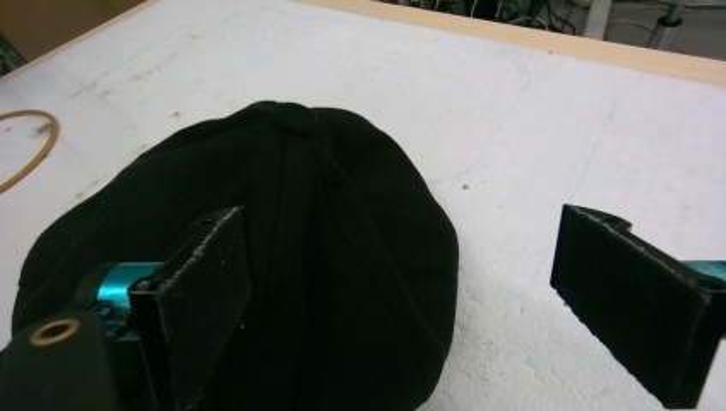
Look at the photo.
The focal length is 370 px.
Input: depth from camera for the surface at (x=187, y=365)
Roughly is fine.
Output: 65 millimeters
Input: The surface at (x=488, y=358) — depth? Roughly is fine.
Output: 196 millimeters
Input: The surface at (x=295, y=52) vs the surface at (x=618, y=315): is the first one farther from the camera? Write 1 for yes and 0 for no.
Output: 1
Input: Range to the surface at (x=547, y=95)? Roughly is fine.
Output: 320 millimeters
